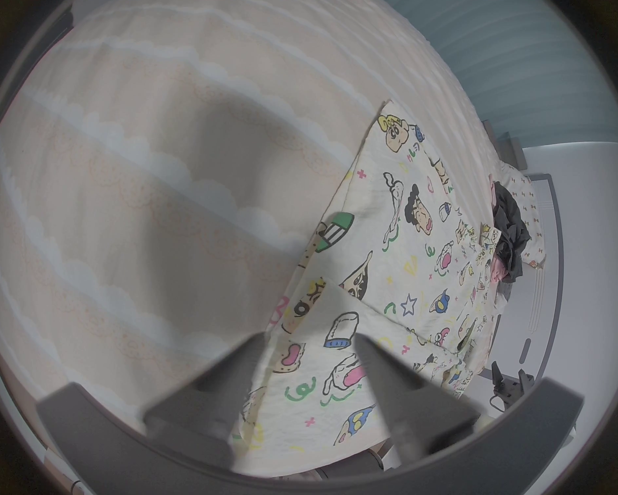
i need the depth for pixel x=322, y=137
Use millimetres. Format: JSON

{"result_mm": 112}

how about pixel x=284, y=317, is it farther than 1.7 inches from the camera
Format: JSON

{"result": true}

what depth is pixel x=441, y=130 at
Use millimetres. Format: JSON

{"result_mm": 216}

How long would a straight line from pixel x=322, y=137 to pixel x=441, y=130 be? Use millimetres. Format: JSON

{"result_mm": 277}

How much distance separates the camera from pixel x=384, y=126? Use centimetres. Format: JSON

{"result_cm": 13.5}

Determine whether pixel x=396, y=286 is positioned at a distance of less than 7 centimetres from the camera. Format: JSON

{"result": false}

